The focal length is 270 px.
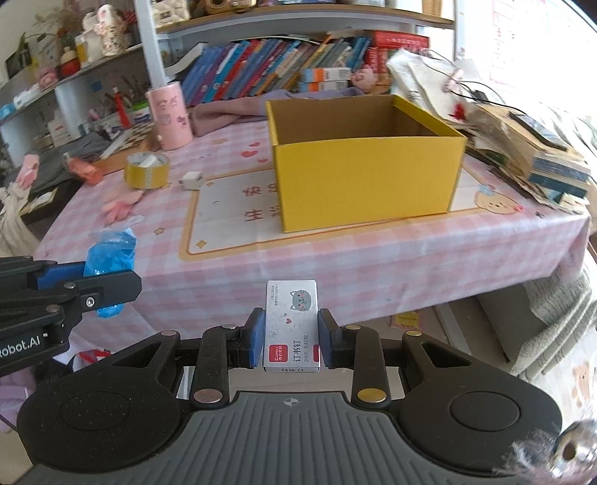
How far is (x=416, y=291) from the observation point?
385 mm

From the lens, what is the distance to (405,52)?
56.2 centimetres

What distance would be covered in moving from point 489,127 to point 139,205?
2.393 feet

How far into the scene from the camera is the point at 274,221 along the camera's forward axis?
1.181 feet

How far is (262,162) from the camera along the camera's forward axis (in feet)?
1.606

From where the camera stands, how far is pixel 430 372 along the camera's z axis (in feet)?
0.200

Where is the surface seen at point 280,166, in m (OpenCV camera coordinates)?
(-0.008, -0.084, 0.276)

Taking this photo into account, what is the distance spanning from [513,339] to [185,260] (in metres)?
1.063

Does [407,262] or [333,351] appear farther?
[407,262]

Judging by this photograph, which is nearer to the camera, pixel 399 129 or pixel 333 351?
pixel 333 351

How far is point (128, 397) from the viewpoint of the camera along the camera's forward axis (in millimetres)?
49

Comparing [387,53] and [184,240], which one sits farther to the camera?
[387,53]

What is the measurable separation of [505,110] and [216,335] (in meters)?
0.698

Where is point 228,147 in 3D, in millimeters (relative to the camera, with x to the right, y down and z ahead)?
(-128, -216, 564)

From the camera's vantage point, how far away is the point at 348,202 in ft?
1.042

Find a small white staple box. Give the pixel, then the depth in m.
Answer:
(292, 325), 0.132 m

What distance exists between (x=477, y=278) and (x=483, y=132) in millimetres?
346

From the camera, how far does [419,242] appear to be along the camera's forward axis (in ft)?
1.043
